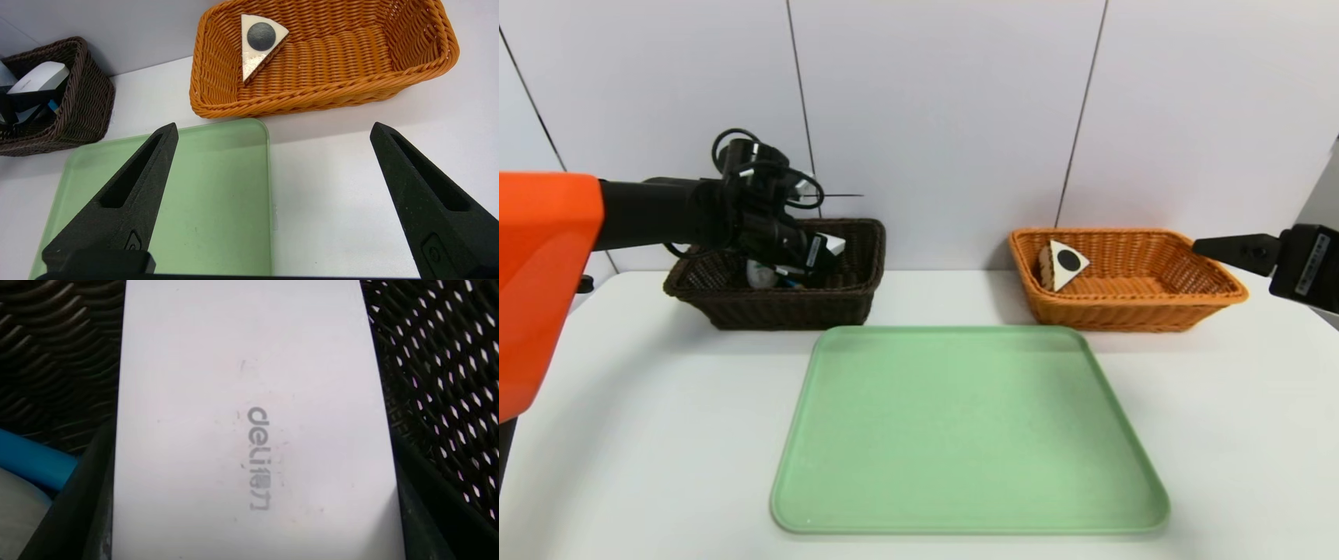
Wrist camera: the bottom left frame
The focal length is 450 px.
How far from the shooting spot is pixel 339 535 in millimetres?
97

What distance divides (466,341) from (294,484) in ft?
0.339

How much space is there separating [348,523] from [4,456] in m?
0.135

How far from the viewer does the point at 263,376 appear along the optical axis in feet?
0.360

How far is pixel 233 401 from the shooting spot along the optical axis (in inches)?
4.16

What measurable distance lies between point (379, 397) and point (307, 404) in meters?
0.018

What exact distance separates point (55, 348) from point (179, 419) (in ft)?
0.248

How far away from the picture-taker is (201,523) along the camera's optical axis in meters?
0.094

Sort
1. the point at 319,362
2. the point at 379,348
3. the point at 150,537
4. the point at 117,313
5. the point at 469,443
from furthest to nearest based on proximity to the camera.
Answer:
1. the point at 379,348
2. the point at 469,443
3. the point at 117,313
4. the point at 319,362
5. the point at 150,537

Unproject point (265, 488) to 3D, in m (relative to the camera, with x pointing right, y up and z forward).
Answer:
(0.003, -0.015, 0.098)

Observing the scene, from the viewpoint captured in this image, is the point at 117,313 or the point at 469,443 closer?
the point at 117,313

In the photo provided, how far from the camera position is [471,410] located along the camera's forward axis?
0.569 feet

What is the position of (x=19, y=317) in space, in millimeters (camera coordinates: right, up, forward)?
(-70, 31, 132)

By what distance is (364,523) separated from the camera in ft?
0.325

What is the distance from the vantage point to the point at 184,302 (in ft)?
0.383

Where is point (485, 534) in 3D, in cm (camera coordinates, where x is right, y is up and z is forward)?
(4.6, -2.3, 9.1)

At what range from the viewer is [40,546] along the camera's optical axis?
0.263ft

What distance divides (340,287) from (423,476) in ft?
0.181

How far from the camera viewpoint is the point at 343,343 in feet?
0.386

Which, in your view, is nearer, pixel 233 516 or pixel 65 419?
pixel 233 516

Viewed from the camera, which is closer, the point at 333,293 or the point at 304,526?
the point at 304,526

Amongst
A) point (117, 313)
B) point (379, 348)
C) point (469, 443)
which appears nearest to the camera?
point (117, 313)

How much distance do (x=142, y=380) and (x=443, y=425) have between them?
5.20 inches
